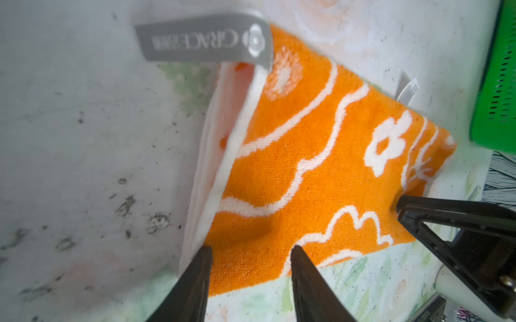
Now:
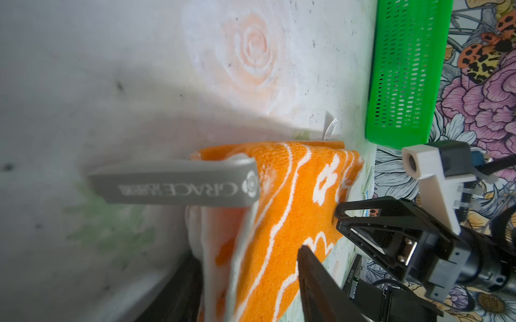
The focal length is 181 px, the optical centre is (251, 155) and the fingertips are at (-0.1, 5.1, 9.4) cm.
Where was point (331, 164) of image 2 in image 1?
[398, 121]
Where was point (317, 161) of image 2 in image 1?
[376, 104]
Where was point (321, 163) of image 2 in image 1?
[381, 110]
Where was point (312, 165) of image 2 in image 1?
[368, 107]
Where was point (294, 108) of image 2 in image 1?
[365, 50]
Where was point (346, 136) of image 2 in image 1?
[436, 119]
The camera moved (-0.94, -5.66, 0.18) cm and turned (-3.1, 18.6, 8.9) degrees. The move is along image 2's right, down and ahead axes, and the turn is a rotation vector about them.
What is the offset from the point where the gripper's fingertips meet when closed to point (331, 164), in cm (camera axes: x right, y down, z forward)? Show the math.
Same point in image 1: (398, 121)
Lens distortion: small
With the camera's turn undone = (398, 121) rotated by (3.1, -18.6, -8.9) degrees = (314, 103)
Disparity in y = 103 - 164 = -61 px
Pixels from centre = 103 - 155 = -52 px
Depth = (focal length · move down - pixels from centre · move ahead) / disparity = (181 · (-5.66) - (-52) · 0.18) / (-61) = (-1024.46 - (-9.36)) / (-61) = -1015.1 / (-61) = 16.6 cm
Right of the camera = (x - centre x) · depth / focal length = (331 - 251) · 16.6 / 181 = 7.3 cm
Down from the camera = (y - centre y) · depth / focal length = (164 - 155) · 16.6 / 181 = 0.8 cm
From the fingertips = (right, down, depth) - fingertips = (7.3, 0.8, 16.6) - (-0.1, 5.1, 9.4) = (7.4, -4.3, 7.2) cm
Between the fingers? no
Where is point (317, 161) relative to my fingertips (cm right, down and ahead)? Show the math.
Same point in image 1: (376, 104)
Lens distortion: small
With the camera's turn undone = (376, 104) rotated by (3.1, -18.6, -8.9) degrees = (296, 89)
Disparity in y = 89 - 161 = -72 px
Pixels from centre = 89 - 155 = -66 px
Depth = (focal length · move down - pixels from centre · move ahead) / disparity = (181 · (-5.66) - (-66) · 0.18) / (-72) = (-1024.46 - (-11.88)) / (-72) = -1012.58 / (-72) = 14.1 cm
Right of the camera = (x - centre x) · depth / focal length = (317 - 251) · 14.1 / 181 = 5.1 cm
Down from the camera = (y - centre y) · depth / focal length = (161 - 155) · 14.1 / 181 = 0.5 cm
From the fingertips = (right, down, depth) - fingertips = (5.1, 0.5, 14.1) - (-0.1, 5.1, 9.4) = (5.2, -4.6, 4.7) cm
Between the fingers? no
